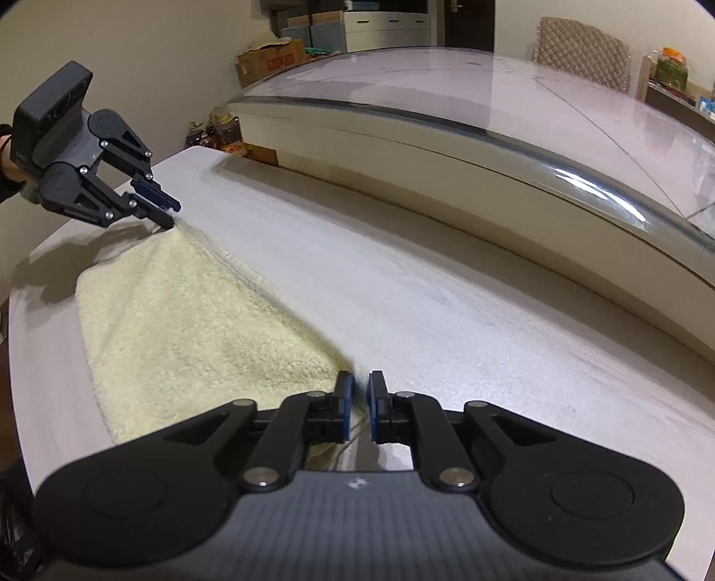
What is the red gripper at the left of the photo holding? The gripper at the left is black and grey, not red, and it is holding a corner of a pale yellow cloth.
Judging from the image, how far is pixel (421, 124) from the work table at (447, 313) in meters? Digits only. 0.140
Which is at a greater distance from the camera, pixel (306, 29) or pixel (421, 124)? pixel (306, 29)
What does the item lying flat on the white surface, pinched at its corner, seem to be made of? It seems to be made of soft, fuzzy fabric, like a towel.
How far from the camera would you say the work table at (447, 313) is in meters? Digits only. 0.216
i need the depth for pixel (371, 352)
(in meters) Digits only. 0.200
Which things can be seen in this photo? Two grippers, a cloth, a white tabletop, a raised glossy surface, a cardboard box, a quilted chair back, jars
